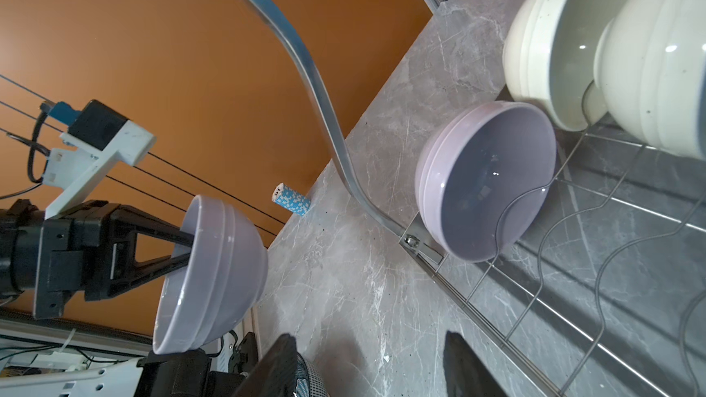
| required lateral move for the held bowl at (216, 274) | left |
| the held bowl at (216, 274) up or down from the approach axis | down |
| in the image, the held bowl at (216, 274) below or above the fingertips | above |
